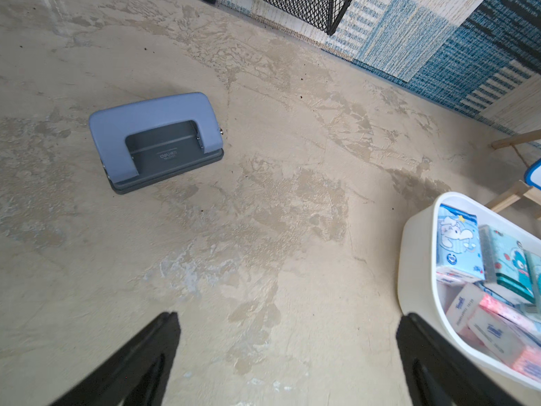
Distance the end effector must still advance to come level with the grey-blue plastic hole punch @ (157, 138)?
6.2 in
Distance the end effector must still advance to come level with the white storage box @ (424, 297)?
3.9 in
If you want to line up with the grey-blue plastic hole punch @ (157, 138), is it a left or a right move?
left
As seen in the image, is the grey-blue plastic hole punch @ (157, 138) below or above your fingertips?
above
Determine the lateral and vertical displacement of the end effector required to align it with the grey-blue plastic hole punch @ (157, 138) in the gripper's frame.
left: 5.0 in, up: 1.2 in
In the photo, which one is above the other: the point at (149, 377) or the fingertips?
the fingertips
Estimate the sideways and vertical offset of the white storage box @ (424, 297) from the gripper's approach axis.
right: 5.2 in, down: 4.0 in
